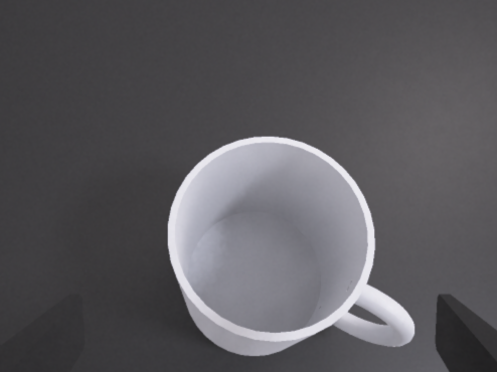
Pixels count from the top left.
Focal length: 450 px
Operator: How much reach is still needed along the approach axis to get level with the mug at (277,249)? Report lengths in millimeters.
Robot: 158
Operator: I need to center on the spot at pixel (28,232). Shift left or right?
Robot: left
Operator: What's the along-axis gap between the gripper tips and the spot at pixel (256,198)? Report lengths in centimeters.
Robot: 15.3
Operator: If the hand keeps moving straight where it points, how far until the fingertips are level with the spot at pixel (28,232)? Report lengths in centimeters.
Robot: 15.4
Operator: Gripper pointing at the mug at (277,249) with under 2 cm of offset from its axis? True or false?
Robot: False.
